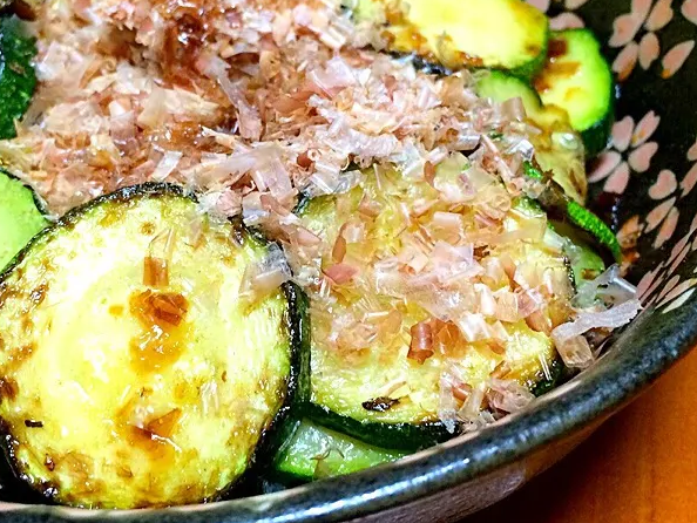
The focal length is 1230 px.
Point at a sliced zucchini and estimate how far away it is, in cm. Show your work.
Location: (139, 353)
Endpoints: (7, 452), (277, 248)
Size in pixels = √((277 − 7)² + (452 − 248)²) = 338 px
True size ≈ 4.8 cm
Distance = focal length × true size / size in pixels = 1230 × 4.8 / 338 = 17.5 cm
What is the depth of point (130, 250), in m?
0.182
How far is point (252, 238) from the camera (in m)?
0.186
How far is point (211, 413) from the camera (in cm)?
17.1
